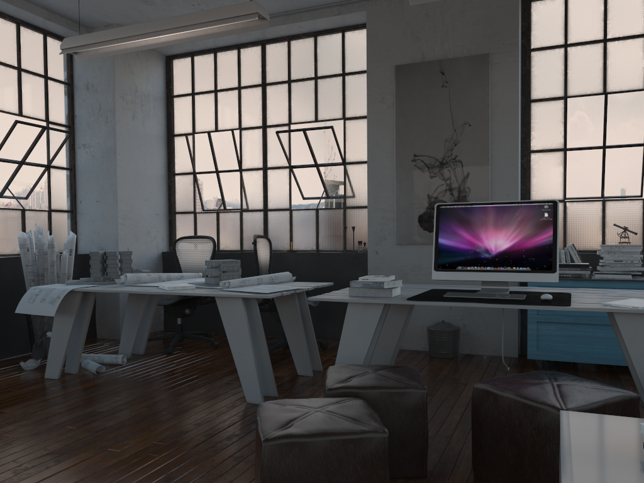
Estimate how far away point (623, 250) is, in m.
4.46
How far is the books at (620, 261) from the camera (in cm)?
447.5
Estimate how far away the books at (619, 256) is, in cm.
448.5
